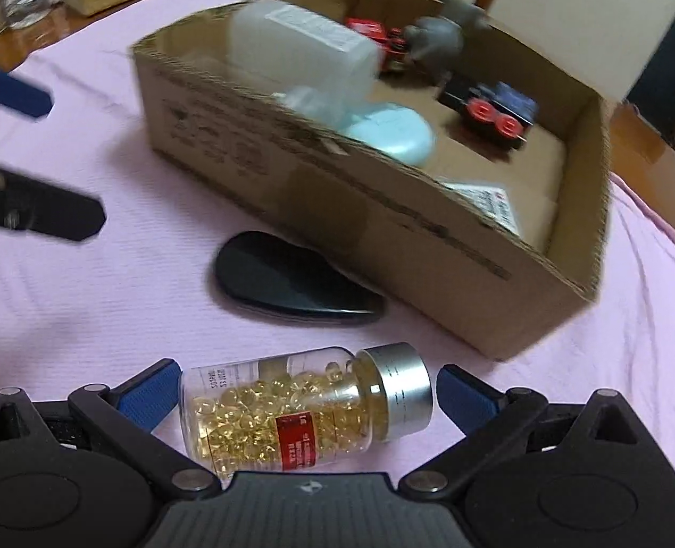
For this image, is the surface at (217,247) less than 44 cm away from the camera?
yes

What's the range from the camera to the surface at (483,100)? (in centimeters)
about 24.9 cm

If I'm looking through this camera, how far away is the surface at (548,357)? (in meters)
about 0.204 m

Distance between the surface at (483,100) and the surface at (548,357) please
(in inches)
about 7.0 in

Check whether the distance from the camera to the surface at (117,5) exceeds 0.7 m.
no

